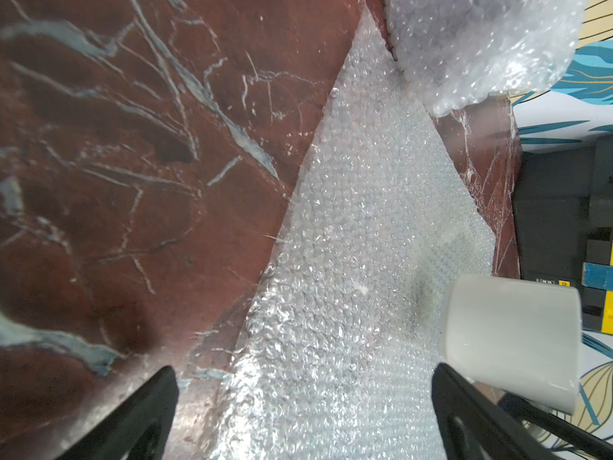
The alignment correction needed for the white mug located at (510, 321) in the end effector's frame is 15 cm right and 5 cm down.
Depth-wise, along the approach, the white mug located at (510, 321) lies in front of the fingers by 8 cm.
